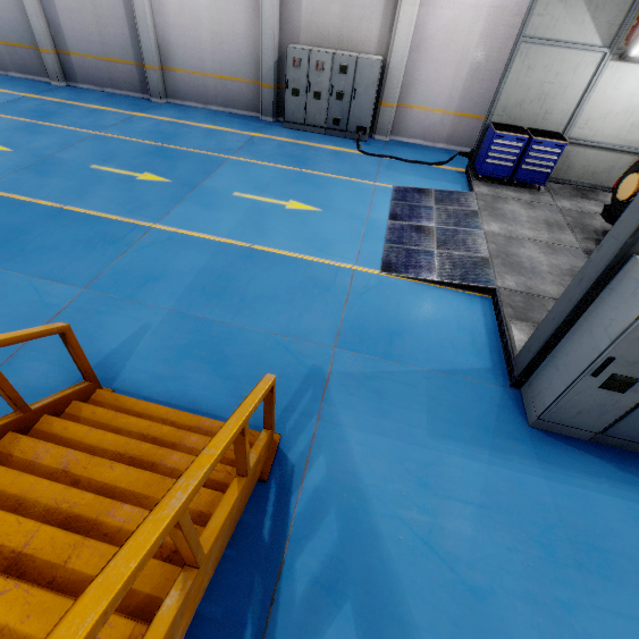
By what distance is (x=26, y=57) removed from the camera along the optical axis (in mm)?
12713

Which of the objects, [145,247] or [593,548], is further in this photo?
[145,247]

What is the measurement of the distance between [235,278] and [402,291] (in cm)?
288

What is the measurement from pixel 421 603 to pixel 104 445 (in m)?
3.15

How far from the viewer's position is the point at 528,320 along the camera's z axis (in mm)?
5822

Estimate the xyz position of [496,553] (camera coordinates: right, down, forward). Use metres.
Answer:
(1.70, 2.25, 3.58)

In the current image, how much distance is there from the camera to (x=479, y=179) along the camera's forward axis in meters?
9.81

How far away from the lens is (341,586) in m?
3.24

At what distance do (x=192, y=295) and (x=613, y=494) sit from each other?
235 inches

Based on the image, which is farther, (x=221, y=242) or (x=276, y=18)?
(x=276, y=18)

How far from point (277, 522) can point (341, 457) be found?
3.11 feet

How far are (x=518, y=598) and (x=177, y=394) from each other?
401 cm

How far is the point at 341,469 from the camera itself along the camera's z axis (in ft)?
13.1

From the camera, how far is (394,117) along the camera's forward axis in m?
11.7

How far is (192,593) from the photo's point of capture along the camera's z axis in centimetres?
208

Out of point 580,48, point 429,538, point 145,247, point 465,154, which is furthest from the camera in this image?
point 465,154

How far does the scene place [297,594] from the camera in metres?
3.16

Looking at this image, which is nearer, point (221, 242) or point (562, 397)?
point (562, 397)

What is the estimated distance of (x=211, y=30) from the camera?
11089mm

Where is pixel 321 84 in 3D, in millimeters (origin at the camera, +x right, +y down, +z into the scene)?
(55, -7113, 10932)

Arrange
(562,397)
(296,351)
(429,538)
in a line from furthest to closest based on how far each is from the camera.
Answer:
1. (296,351)
2. (562,397)
3. (429,538)

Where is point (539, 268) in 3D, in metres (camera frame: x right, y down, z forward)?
(4.13, -0.97, 6.96)

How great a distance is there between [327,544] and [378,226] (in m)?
6.19
